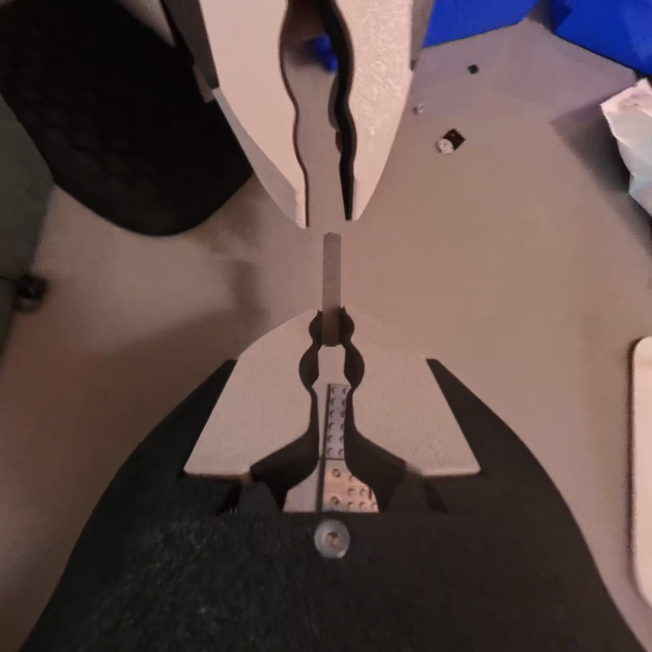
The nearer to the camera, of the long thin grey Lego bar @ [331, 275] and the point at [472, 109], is the long thin grey Lego bar @ [331, 275].
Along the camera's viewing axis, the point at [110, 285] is 7.6 inches out.
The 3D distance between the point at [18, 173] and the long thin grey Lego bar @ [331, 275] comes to 7.6 inches.
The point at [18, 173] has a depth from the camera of 6.8 inches.
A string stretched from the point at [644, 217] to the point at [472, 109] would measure 8.9 inches.
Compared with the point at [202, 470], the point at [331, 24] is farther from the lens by 1.6 inches.
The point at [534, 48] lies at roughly 13.3 inches from the camera.
